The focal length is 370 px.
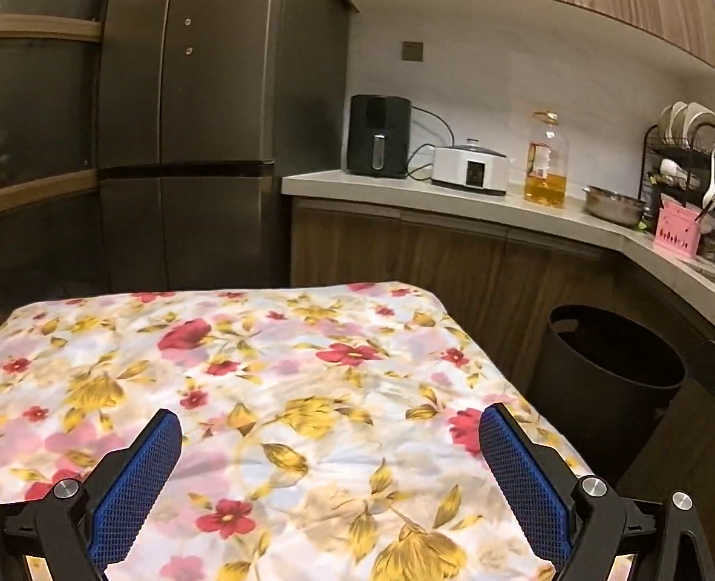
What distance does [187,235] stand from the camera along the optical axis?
3.387 feet

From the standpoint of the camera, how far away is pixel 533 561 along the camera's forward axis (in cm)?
20.8

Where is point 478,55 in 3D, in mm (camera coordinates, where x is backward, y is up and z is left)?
(-1237, 970, -515)

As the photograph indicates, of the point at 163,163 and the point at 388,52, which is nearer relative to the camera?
the point at 163,163

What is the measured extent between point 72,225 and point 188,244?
22.10 inches

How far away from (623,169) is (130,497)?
177.5 centimetres

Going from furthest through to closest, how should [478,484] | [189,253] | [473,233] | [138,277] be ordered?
[138,277] > [189,253] > [473,233] > [478,484]

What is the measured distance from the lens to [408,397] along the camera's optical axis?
385 millimetres

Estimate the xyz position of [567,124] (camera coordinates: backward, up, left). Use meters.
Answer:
(-1.239, 0.692, -0.881)

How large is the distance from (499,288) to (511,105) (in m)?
0.836

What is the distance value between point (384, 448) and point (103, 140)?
134.4 cm

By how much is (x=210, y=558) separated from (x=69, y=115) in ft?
4.898

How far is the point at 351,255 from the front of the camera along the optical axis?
1072 mm

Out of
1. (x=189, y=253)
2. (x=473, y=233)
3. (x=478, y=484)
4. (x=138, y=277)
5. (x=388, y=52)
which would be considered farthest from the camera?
(x=388, y=52)

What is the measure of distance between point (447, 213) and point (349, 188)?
274mm

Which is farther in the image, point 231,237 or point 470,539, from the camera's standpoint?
point 231,237

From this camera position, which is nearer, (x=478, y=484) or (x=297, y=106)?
(x=478, y=484)

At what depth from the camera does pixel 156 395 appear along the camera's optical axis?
334mm

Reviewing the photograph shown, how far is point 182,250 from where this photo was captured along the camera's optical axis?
1058 mm

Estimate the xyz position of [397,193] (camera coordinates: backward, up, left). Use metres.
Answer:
(-0.964, 0.259, -0.110)

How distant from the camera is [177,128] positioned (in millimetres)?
915

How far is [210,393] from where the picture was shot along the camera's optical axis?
0.348 meters

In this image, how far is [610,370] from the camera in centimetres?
49.7
